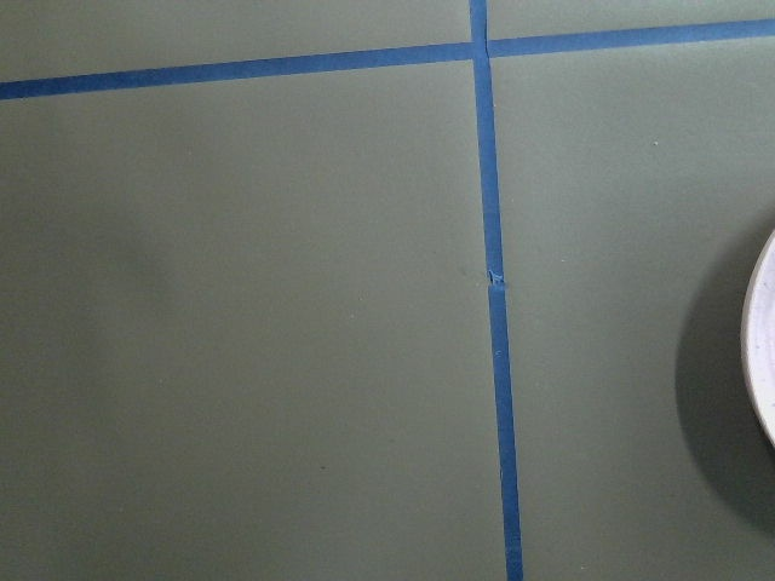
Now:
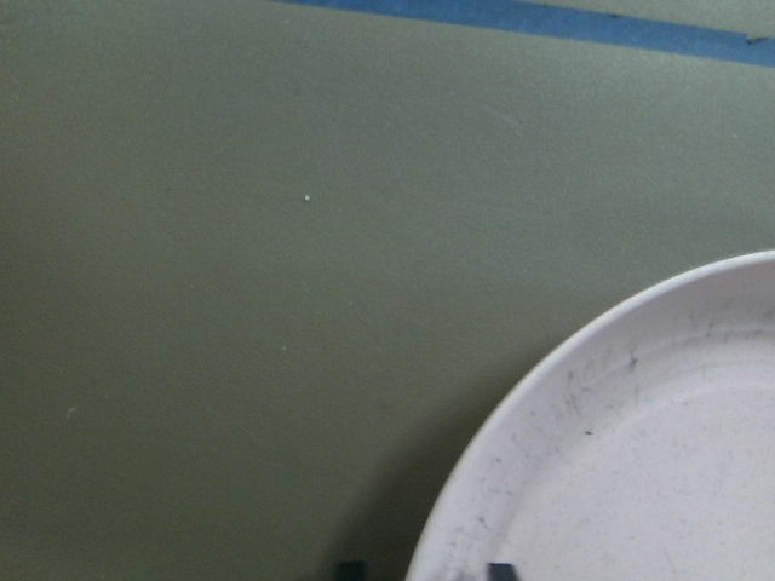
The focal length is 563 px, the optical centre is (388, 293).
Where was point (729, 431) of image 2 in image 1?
out of view
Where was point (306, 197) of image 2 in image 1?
[653, 144]
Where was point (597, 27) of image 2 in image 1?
out of view
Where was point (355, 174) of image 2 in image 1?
[676, 128]
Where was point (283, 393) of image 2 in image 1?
[654, 241]
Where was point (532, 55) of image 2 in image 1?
[759, 48]
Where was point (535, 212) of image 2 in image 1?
[770, 131]
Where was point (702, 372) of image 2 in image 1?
out of view
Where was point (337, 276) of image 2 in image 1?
[673, 180]
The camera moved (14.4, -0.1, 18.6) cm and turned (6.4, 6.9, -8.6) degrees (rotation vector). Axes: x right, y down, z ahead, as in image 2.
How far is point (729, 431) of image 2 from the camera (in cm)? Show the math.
Match in image 1: out of view, so can't triangulate
Estimated depth ≈ 16.3 cm
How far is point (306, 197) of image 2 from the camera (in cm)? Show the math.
Match in image 1: (653, 144)
Lens distortion: small
Corrected for the turn = (653, 144) rotated by (-6.4, -6.9, 8.6) degrees = (584, 248)
Parallax in x = 584 − 306 = 278 px
Pixels from centre = 584 − 388 = 196 px
Depth = (focal length × move right − pixels from centre × move ahead) / parallax = (563 × 14.4 − 196 × 18.6) / 278 = (8107.2 − 3645.6) / 278 = 4461.6 / 278 = 16.0 cm
